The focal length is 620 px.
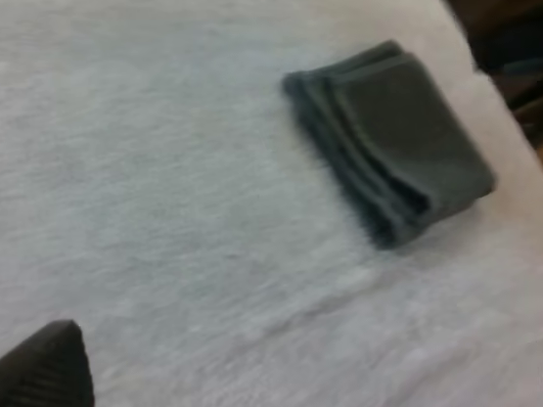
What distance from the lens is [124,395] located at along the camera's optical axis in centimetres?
29.6

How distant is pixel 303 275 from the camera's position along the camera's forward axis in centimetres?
39.1

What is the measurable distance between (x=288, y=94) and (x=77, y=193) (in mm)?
190

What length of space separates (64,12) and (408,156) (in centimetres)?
26.4

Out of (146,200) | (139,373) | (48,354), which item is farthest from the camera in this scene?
(146,200)

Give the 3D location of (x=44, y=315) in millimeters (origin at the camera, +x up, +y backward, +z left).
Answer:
(-52, -294, 105)

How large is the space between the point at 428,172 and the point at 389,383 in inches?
6.84

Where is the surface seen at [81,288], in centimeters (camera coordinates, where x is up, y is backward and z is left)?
(-4.2, -30.9, 9.3)

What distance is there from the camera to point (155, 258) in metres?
0.340

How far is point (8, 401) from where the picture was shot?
0.238 feet

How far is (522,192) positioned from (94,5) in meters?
0.407

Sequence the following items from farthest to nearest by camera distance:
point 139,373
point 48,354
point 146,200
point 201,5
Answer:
point 201,5, point 146,200, point 139,373, point 48,354

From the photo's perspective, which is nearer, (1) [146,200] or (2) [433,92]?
(1) [146,200]

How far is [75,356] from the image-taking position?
0.092 meters

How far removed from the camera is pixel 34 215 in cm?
31.4

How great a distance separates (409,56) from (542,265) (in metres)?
0.218

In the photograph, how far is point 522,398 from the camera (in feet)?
1.483

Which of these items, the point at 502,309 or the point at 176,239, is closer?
the point at 176,239

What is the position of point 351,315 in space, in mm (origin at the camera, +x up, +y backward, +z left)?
(-72, -398, -51)

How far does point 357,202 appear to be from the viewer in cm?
45.0

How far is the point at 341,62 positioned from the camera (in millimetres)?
507

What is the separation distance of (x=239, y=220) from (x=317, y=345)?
0.291 feet

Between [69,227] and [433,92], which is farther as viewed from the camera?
[433,92]
